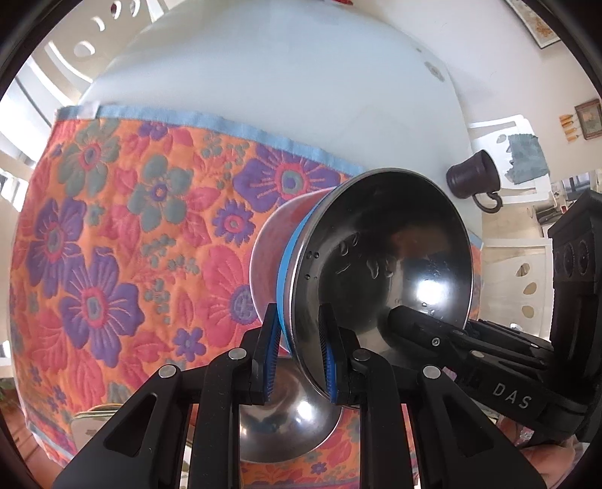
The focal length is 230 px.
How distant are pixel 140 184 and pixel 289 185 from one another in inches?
6.01

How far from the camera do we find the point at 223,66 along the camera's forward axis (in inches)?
9.15

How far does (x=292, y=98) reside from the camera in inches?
9.99

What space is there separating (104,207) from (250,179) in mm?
155

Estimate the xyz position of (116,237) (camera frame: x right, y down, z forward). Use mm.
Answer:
(-170, -12, 169)

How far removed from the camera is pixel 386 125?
302 millimetres

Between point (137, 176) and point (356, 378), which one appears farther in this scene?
point (137, 176)

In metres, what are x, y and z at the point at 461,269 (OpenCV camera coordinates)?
(0.104, 0.012, 0.120)

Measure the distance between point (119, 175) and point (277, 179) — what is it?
167mm

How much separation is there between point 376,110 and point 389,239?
0.27 meters

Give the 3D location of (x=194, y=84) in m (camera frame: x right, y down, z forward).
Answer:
(-0.130, -0.209, 0.215)

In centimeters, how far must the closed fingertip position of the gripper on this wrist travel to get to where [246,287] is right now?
8.8

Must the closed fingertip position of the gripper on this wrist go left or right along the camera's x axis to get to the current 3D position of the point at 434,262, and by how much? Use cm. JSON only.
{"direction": "right", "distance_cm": 8.9}

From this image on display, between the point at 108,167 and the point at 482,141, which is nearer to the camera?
the point at 108,167

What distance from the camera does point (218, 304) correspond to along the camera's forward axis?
0.20 metres

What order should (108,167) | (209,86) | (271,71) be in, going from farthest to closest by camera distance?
(271,71)
(209,86)
(108,167)

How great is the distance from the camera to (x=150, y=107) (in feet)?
0.63

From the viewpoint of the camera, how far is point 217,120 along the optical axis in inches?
8.45

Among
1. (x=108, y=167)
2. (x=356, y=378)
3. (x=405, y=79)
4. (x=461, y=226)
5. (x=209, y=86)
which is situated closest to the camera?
(x=356, y=378)

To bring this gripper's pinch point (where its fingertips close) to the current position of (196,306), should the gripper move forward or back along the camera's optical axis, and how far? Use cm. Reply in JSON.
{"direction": "forward", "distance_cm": 5.8}

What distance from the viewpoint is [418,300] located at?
0.14m

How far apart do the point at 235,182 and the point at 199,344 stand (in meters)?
0.16

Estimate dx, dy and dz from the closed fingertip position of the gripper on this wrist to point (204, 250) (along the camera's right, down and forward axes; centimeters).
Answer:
(-8.4, -3.5, 6.6)

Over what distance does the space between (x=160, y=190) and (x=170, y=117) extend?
3.65 inches

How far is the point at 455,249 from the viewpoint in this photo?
0.399 ft

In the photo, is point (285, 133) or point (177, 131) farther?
point (285, 133)

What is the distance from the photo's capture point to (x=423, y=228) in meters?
0.13
